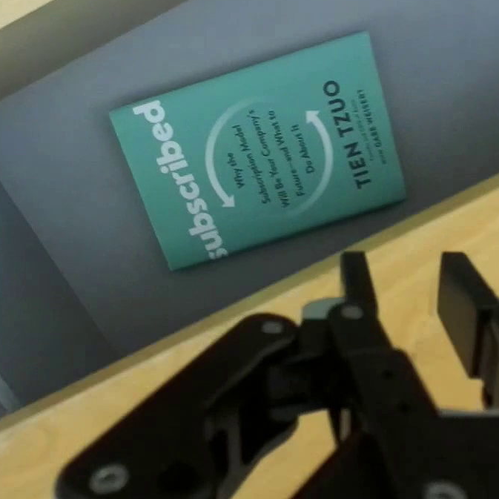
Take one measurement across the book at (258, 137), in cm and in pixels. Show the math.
Actual size ≈ 14.4 cm
Edge pixels: (237, 70), (289, 236)
Size in pixels = √((289 - 237)² + (236 - 70)²) = 174 px
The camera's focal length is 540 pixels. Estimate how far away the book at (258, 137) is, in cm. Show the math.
Distance from the camera = focal length · actual size / size in pixels = 540 · 14.4 / 174 = 44.7 cm
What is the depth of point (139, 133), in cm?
44.3
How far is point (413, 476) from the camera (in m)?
0.07
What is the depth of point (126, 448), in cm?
8.6
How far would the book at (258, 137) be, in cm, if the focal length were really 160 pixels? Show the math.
Distance from the camera = focal length · actual size / size in pixels = 160 · 14.4 / 174 = 13.2 cm
